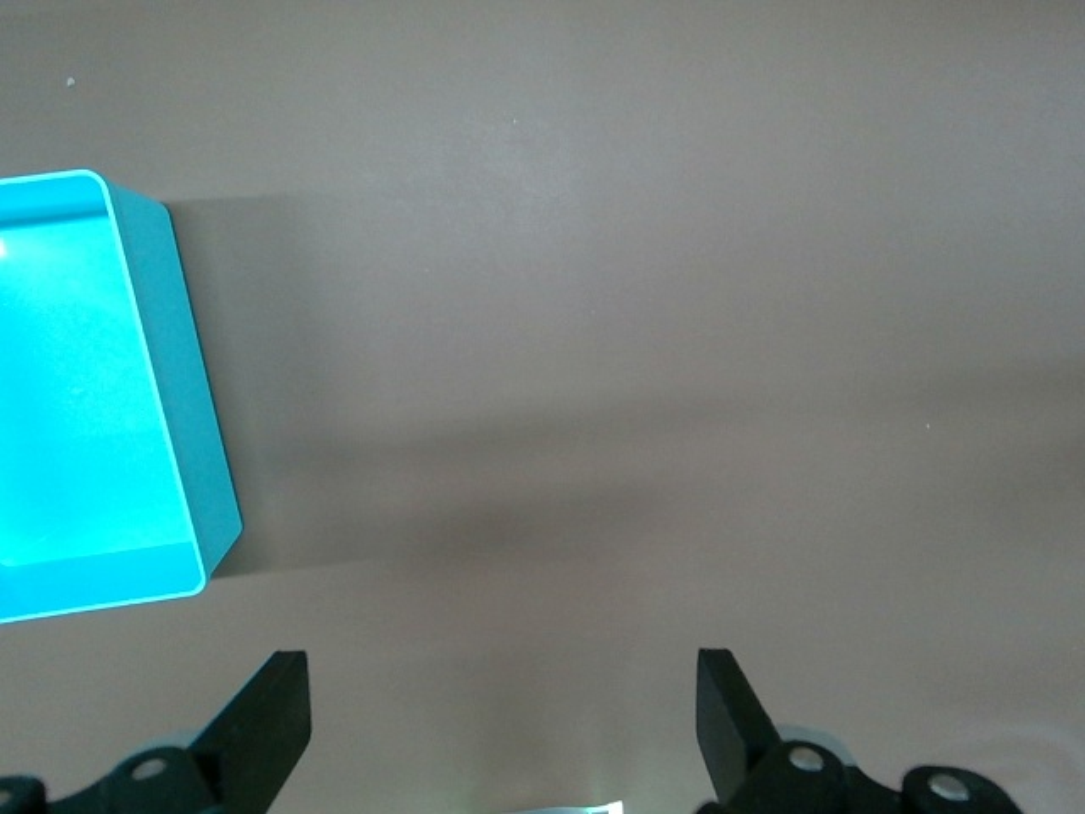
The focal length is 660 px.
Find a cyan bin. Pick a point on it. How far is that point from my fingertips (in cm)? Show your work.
Where the fingertips would meet: at (506, 662), depth: about 16.4 cm
Cyan bin: at (170, 340), depth: about 50.3 cm
Forward = object depth - fingertip depth = 50.3 - 16.4 = 33.9 cm
Right of the fingertips: about -28.1 cm
Down from the fingertips: about -12.0 cm
Straight-line distance = sqrt(forward^2 + right^2 + down^2) = sqrt(33.9^2 + (-28.1)^2 + (-12.0)^2) = 45.6 cm
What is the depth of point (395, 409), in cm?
58.4
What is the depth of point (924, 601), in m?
0.663
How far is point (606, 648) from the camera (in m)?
0.654
